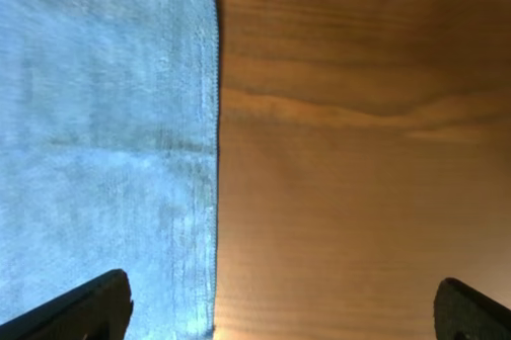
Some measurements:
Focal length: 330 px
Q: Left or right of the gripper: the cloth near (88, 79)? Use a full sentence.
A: For alignment with the cloth near (88, 79), the direction of travel is left.
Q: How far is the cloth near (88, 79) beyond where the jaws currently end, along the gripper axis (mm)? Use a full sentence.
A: Measured along the approach axis, the fingertips are short of the cloth near (88, 79) by 165mm.
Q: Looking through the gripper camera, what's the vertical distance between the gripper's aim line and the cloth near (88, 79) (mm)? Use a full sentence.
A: In the gripper frame, the vertical correction needed to align with the cloth near (88, 79) is 41mm up.
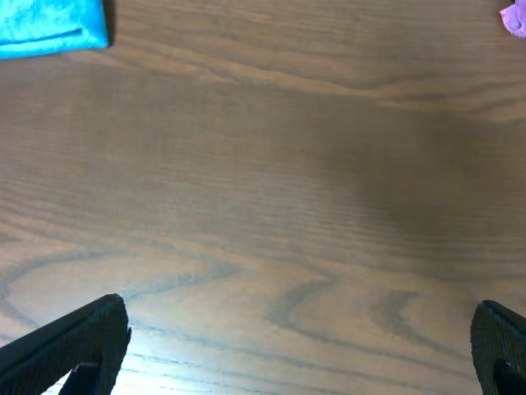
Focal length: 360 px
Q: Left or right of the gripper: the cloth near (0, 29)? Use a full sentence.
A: For alignment with the cloth near (0, 29), the direction of travel is left.
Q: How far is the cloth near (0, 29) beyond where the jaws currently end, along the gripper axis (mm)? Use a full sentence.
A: Measured along the approach axis, the fingertips are short of the cloth near (0, 29) by 292mm.
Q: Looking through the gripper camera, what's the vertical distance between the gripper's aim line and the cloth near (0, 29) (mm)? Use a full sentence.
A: In the gripper frame, the vertical correction needed to align with the cloth near (0, 29) is 76mm up.
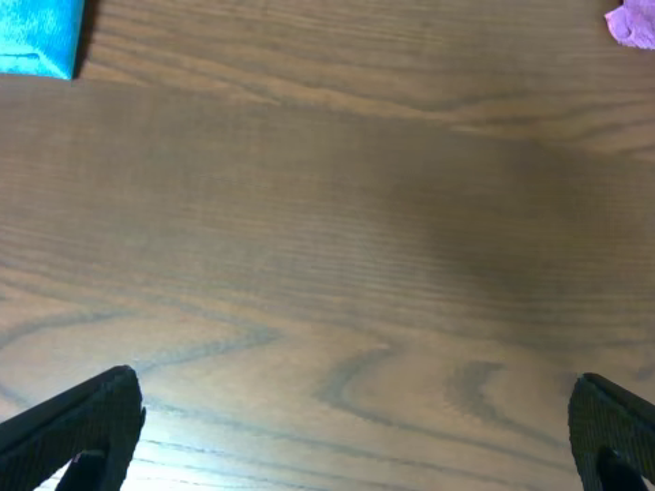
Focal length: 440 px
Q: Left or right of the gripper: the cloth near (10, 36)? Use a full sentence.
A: For alignment with the cloth near (10, 36), the direction of travel is left.
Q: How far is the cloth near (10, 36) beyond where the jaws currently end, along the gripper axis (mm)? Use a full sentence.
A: Measured along the approach axis, the fingertips are short of the cloth near (10, 36) by 286mm.
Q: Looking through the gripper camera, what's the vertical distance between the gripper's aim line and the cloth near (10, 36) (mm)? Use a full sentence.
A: In the gripper frame, the vertical correction needed to align with the cloth near (10, 36) is 76mm up.
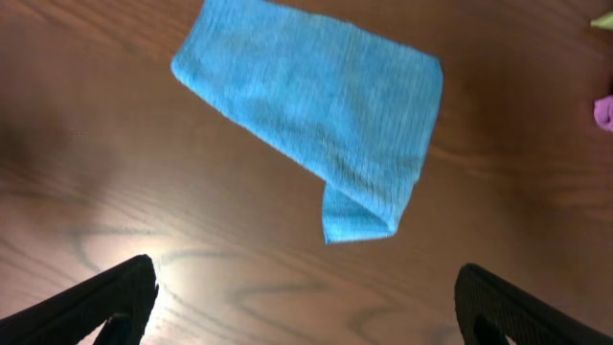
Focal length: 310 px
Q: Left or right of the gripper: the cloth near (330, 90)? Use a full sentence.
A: For alignment with the cloth near (330, 90), the direction of travel is right.
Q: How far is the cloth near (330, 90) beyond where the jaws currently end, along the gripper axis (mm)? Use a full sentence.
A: Measured along the approach axis, the fingertips are short of the cloth near (330, 90) by 278mm.
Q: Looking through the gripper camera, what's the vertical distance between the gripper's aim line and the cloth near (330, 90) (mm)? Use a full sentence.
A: In the gripper frame, the vertical correction needed to align with the cloth near (330, 90) is 9mm up.
